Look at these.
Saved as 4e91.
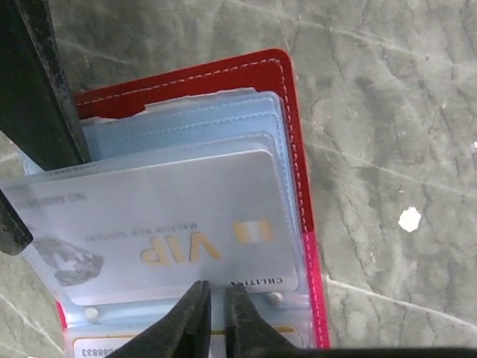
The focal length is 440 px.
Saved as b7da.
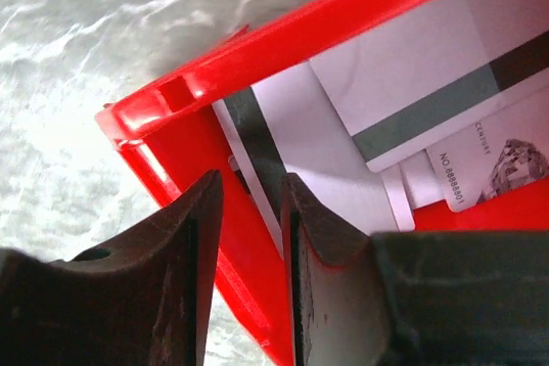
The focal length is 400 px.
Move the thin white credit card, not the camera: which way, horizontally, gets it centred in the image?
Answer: left
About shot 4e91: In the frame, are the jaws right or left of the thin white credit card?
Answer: right
